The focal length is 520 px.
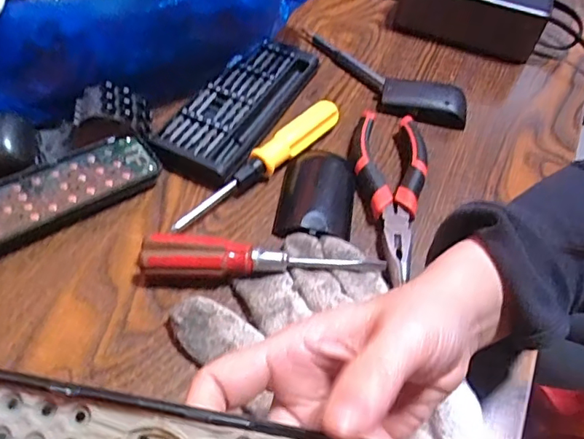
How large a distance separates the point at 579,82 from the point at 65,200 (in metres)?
0.429

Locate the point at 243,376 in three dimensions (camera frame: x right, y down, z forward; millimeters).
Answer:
(-18, 59, 199)

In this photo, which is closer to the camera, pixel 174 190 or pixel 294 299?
pixel 294 299

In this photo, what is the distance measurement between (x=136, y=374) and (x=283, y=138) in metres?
0.181

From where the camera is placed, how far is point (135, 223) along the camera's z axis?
0.333 meters

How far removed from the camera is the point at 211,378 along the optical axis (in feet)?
0.647

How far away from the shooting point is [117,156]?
34.9 centimetres

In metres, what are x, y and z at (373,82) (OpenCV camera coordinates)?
(0.067, -0.112, 0.427)

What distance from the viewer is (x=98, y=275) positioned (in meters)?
0.308

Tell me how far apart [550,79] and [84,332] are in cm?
42.8

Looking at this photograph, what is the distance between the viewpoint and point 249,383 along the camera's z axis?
0.198m

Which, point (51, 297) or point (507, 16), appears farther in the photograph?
point (507, 16)

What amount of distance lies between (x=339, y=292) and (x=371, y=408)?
0.464ft

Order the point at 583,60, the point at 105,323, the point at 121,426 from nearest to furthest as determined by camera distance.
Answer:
1. the point at 121,426
2. the point at 105,323
3. the point at 583,60

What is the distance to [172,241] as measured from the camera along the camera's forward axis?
0.996ft

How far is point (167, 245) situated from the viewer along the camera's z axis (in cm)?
30.0

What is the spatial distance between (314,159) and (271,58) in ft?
0.356

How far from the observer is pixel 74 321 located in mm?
289

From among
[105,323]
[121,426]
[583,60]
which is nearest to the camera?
[121,426]

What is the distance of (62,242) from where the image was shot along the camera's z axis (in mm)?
320

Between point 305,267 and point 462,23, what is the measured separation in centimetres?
28.8

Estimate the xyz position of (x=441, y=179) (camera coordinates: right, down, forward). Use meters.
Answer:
(0.109, -0.029, 0.382)

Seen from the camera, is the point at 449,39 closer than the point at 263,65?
No
